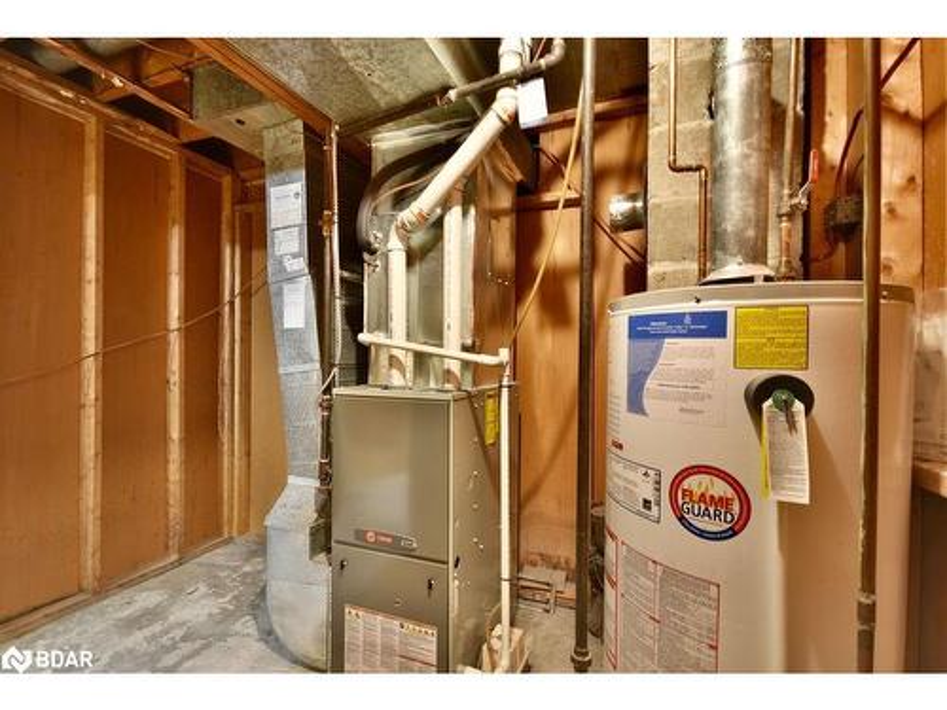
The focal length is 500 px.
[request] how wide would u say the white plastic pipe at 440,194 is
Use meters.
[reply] 0.059 m
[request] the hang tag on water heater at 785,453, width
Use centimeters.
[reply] 8.2 cm
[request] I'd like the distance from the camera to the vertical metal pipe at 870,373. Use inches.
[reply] 34.0 in
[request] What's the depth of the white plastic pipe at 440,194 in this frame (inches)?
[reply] 57.1 in
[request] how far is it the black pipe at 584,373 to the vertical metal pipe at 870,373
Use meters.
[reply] 0.608 m
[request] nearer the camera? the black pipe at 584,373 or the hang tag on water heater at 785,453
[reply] the hang tag on water heater
